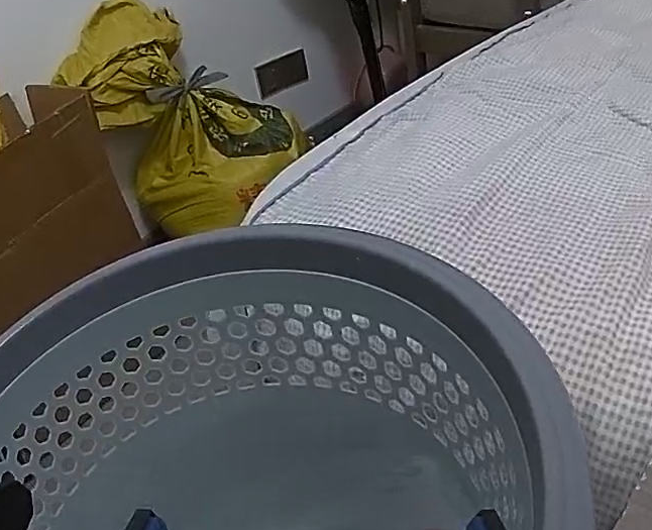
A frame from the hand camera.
Looking at the spot at 487,312 and the spot at 143,446, the one further back is the spot at 143,446.
Measured point to point, the spot at 110,432 and the spot at 319,45 are 1.516 m apart.
From where the picture was taken, the spot at 110,432 is about 0.302 m away.
The depth of the spot at 283,152 is 1.248 m.
